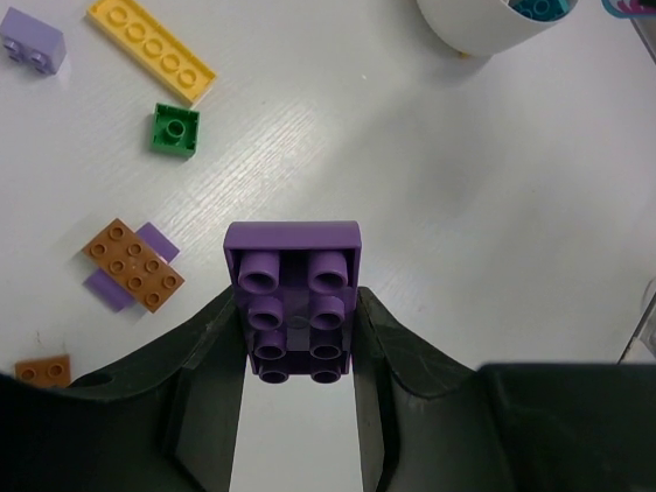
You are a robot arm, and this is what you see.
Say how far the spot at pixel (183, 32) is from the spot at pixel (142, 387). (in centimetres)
Around 35.5cm, point to point.
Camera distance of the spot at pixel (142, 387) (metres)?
Maybe 0.068m.
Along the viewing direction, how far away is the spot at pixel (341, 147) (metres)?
Roughly 0.410m from the viewpoint.
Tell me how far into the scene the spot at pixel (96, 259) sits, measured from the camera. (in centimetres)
Close to 29.5cm.
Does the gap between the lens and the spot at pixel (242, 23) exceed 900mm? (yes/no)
No.
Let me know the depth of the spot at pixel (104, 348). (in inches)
Looks like 12.6in.
